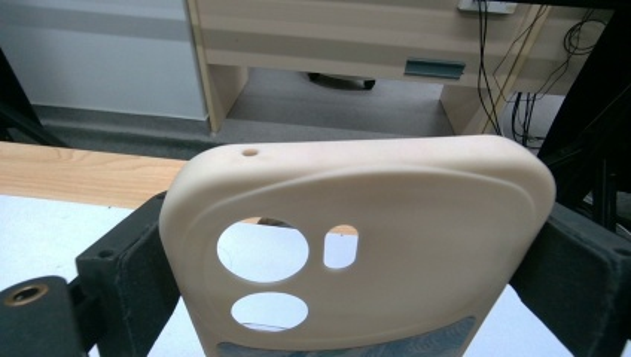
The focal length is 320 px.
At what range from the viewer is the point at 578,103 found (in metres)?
0.962

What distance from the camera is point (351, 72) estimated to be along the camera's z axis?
1.264 meters

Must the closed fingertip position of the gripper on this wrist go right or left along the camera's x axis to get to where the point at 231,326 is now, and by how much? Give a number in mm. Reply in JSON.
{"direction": "left", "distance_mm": 30}

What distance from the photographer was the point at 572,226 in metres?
0.072

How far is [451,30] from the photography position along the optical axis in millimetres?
1119

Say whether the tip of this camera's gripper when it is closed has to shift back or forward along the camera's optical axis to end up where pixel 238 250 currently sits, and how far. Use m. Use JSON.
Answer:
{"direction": "forward", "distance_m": 0.138}

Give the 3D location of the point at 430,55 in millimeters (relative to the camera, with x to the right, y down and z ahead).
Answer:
(428, -451, 1185)

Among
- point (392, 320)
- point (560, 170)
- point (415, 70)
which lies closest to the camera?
point (392, 320)

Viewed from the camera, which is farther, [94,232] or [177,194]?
[94,232]

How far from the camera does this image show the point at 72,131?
1.478 metres

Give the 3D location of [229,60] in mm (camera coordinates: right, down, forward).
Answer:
(-338, -470, 1285)

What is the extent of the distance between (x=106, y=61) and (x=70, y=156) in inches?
46.62

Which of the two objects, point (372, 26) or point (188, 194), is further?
point (372, 26)

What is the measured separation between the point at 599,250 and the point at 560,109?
119.9 centimetres

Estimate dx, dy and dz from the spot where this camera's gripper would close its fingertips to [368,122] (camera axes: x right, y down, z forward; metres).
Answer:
(0.264, -0.288, 1.533)

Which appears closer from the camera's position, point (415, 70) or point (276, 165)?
point (276, 165)

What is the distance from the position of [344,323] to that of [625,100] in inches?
45.81

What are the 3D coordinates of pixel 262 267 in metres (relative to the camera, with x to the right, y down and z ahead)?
(-0.039, 0.066, 0.241)

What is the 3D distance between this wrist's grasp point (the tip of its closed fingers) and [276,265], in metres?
0.147

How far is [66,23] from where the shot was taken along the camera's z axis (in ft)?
3.973

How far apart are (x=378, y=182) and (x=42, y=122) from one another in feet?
6.365

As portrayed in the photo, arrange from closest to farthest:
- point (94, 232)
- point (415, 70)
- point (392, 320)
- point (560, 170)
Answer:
point (392, 320), point (94, 232), point (560, 170), point (415, 70)

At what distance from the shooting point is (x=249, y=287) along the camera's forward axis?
0.078 metres

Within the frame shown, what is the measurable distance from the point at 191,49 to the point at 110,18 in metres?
0.298

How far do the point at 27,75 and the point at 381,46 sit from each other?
148.4 cm

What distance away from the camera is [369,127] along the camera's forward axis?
161.3 cm

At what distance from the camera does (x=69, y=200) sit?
0.307 metres
